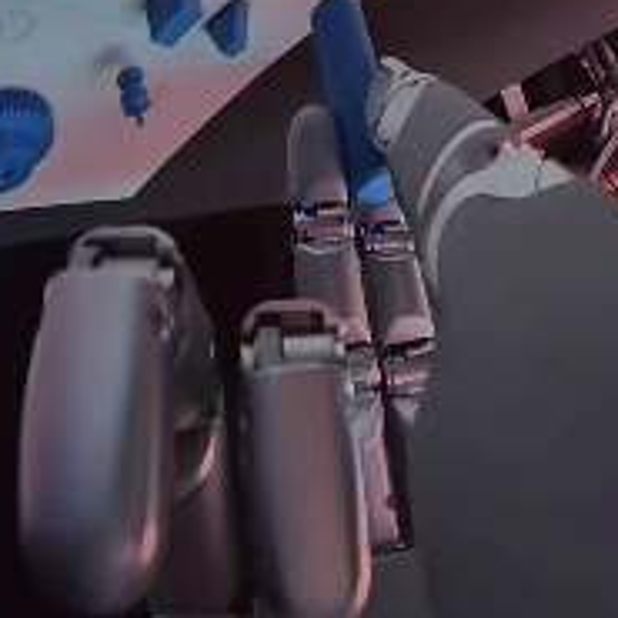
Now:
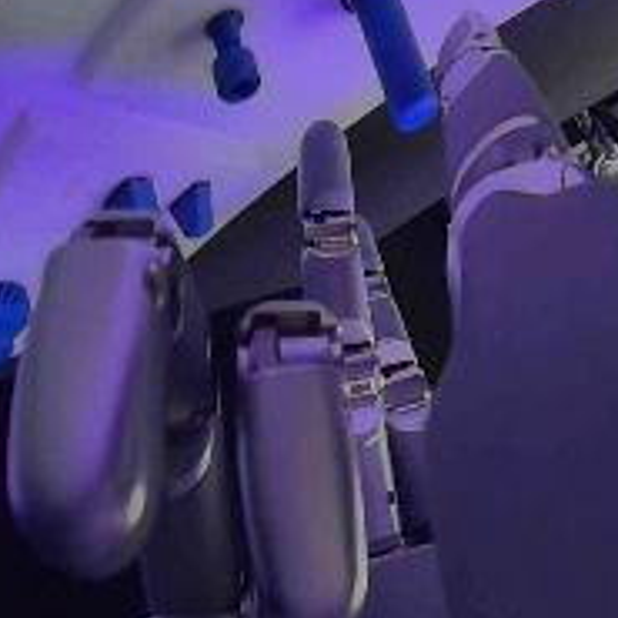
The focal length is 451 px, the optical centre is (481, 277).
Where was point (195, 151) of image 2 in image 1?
out of view
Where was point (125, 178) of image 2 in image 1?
out of view
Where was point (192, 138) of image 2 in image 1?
out of view
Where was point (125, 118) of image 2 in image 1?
out of view
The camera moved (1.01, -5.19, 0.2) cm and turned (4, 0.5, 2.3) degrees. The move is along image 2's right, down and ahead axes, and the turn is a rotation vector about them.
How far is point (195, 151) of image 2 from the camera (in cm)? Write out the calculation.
Match in image 1: out of view, so can't triangulate
Depth ≈ 16.1 cm
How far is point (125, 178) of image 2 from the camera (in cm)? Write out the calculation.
Match in image 1: out of view, so can't triangulate
Depth ≈ 14.1 cm
